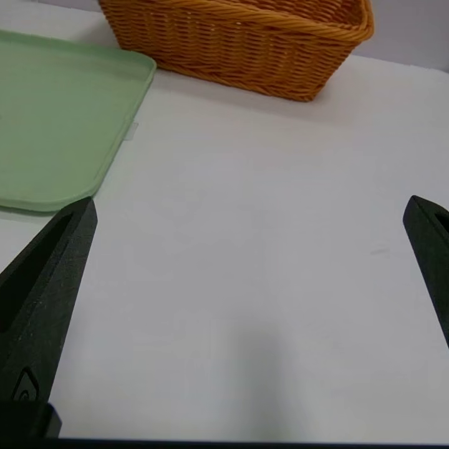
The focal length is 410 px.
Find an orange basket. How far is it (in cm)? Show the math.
Location: (267, 47)
Endpoints: (131, 50), (352, 50)
Size in the image = 352 - 131 = 221 px
Real size ≈ 23.1 cm
Depth = focal length · real size / size in the image = 410 · 23.1 / 221 = 42.9 cm
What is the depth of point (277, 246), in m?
0.268
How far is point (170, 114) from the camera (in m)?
0.381
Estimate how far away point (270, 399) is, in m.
0.191
